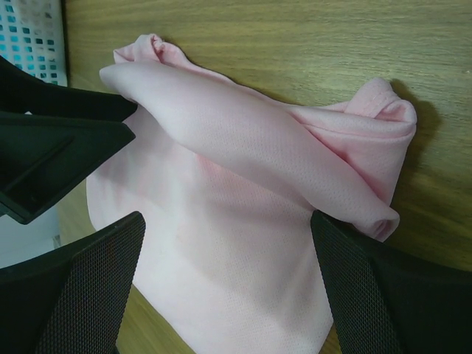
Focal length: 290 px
Project the fingertip-to-white basket at column 32, row 33 vector onto the approach axis: how long is it?
Answer: 11.2 in
How far does the camera sit from the pink cloth at column 231, row 230?
Answer: 6.8 in
Looking at the image, how far left or right of the fingertips is the pink cloth at column 231, row 230?
Answer: right by 0.1 in
Which direction and how far sideways to align the fingertips with the white basket at column 32, row 33?
Answer: left by 9.7 in
